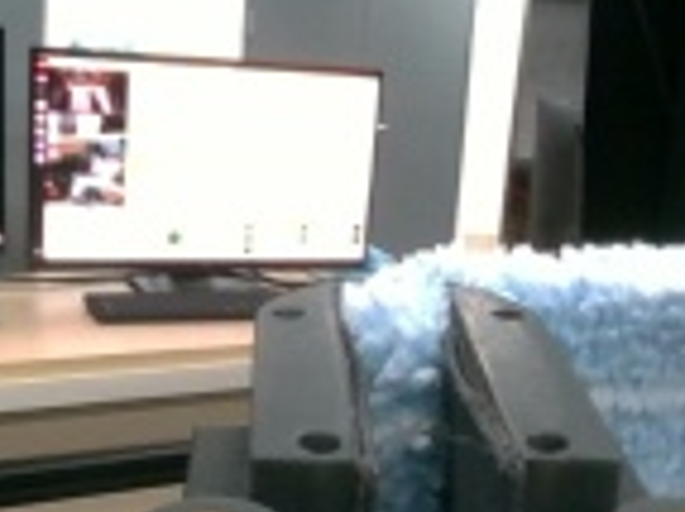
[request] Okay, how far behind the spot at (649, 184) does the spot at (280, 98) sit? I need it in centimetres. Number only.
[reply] 32
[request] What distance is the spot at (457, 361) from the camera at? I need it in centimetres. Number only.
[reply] 10
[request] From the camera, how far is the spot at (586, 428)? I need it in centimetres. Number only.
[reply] 8
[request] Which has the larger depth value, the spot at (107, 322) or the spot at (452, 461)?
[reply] spot at (107, 322)
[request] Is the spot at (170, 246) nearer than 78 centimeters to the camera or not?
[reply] no
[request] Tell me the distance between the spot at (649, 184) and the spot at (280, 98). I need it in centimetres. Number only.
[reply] 64
